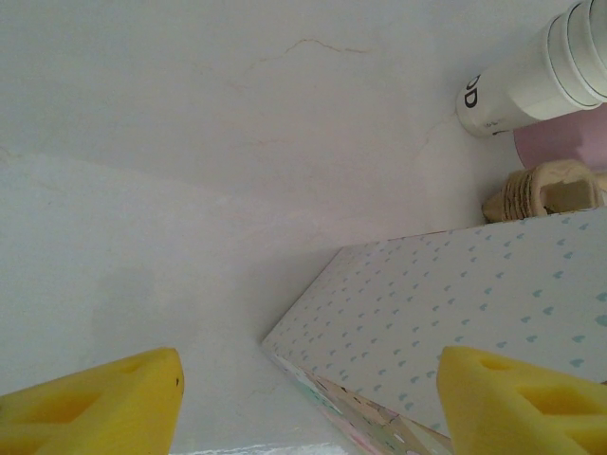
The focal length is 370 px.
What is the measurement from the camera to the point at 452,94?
1.342 feet

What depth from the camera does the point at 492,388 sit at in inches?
2.69

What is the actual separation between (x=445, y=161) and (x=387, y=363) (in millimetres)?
282

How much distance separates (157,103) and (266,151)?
0.088 meters

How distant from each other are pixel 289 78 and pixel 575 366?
0.291 metres

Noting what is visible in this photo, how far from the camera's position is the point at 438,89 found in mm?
401

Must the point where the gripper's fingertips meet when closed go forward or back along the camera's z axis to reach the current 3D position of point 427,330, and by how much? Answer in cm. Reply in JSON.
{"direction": "forward", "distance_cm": 7.2}

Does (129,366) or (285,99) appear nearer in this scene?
(129,366)

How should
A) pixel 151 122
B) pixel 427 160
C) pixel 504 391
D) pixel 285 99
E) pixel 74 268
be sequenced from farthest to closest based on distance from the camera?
1. pixel 427 160
2. pixel 285 99
3. pixel 151 122
4. pixel 74 268
5. pixel 504 391

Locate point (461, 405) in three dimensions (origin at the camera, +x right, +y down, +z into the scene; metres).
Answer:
(0.034, 0.039, 0.081)

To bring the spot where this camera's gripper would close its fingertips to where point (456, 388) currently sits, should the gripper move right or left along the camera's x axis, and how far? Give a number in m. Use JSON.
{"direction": "right", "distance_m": 0.033}

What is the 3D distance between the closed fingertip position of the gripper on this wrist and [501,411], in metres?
0.044

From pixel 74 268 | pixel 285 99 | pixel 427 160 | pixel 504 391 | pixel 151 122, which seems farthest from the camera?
pixel 427 160

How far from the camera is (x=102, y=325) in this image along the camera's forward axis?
0.793ft

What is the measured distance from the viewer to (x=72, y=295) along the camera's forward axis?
237mm

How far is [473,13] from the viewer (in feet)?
1.456

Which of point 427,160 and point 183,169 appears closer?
point 183,169

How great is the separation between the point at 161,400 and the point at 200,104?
251 mm

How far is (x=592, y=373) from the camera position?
0.105 m

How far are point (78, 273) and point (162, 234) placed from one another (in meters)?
0.058

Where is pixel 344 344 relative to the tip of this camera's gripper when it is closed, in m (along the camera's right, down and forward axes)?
(0.020, 0.029, 0.107)

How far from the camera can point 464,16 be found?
0.436m

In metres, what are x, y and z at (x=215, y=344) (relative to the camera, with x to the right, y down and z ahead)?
(-0.064, 0.085, 0.270)

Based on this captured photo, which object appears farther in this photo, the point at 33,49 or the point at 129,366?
the point at 33,49

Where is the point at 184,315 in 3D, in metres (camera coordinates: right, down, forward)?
(-0.085, 0.062, 0.263)

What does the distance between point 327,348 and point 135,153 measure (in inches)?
7.42

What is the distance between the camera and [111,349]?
24.2 cm
